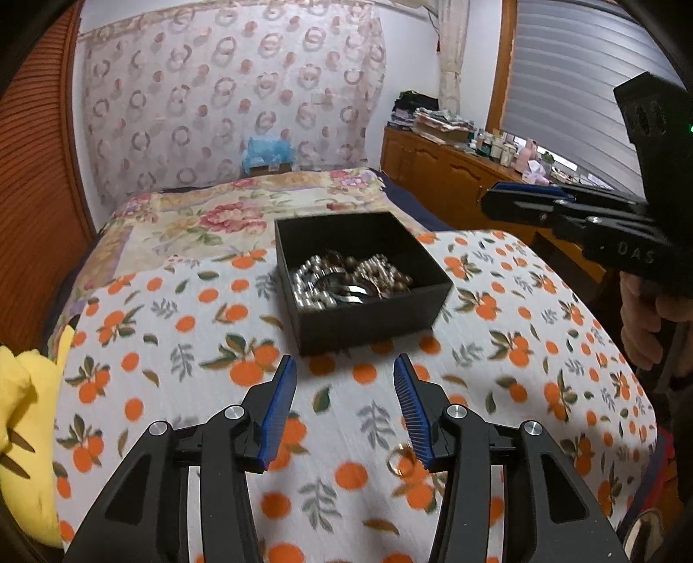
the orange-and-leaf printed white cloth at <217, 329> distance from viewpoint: 21.8 centimeters
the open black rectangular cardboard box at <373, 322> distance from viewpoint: 20.3 centimeters
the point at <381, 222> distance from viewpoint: 28.9 centimeters
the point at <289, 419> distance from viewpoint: 17.0 centimeters
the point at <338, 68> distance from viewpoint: 144.9 centimeters
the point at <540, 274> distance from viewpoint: 34.5 centimeters
